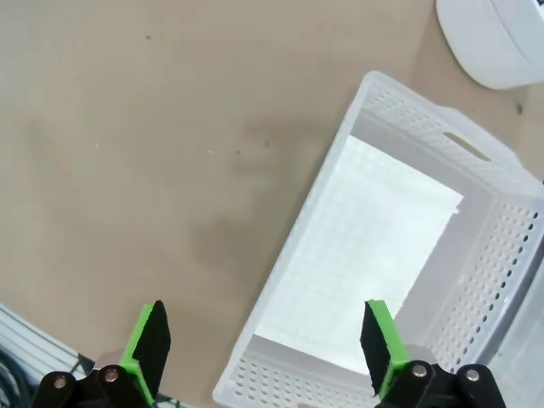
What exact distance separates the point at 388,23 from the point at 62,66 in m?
0.325

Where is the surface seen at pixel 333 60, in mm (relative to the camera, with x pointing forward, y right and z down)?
(293, 56, -130)

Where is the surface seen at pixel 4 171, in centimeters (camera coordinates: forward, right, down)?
(29.8, -29.4, -3.8)

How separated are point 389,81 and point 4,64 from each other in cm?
39.3

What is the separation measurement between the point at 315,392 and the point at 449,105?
1.034 ft

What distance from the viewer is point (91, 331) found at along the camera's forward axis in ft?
1.068

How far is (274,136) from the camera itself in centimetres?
30.2

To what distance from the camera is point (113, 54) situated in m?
0.287

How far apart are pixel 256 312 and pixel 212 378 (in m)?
0.123

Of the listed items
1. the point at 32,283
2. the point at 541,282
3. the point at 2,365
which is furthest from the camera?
the point at 541,282

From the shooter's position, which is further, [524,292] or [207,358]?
[524,292]

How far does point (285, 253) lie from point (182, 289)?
0.363ft

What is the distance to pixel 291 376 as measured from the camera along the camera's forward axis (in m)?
0.323

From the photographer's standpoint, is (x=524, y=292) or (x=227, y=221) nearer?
(x=227, y=221)

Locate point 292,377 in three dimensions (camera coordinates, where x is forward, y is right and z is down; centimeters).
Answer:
(32.2, 2.1, 17.6)

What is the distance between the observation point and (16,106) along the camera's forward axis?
28.9 cm

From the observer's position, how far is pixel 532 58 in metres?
0.199

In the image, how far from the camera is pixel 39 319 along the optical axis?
1.060 feet

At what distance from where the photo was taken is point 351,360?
332mm

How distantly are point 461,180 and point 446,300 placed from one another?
0.419 feet

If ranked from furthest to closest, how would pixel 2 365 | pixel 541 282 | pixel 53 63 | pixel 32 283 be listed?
pixel 541 282, pixel 2 365, pixel 32 283, pixel 53 63

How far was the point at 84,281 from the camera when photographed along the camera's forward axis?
31.7 centimetres

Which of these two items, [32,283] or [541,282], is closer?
[32,283]
